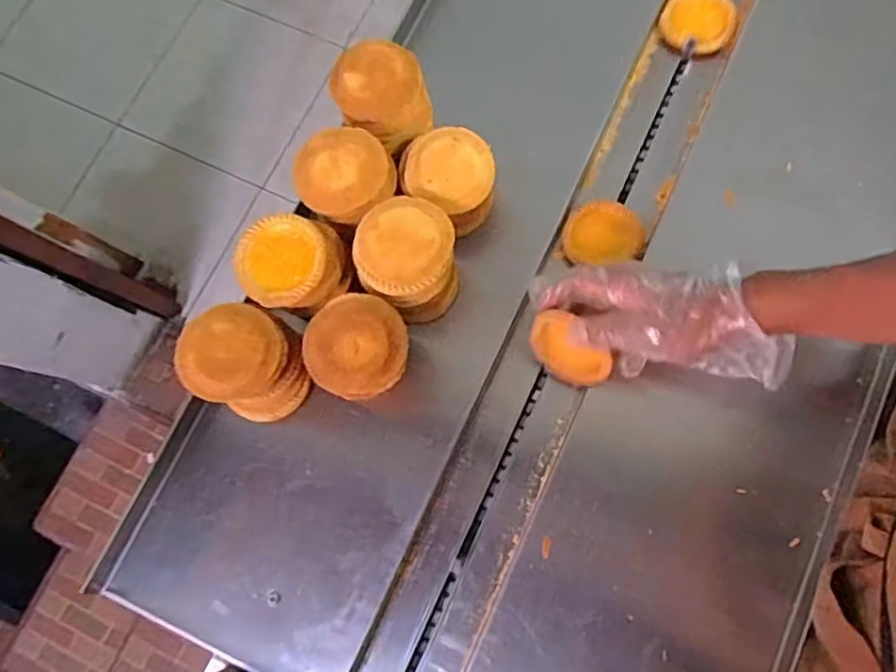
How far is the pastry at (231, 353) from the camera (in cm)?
47.6
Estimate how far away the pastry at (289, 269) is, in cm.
49.7
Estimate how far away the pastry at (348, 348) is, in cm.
47.8
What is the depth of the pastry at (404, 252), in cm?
49.0
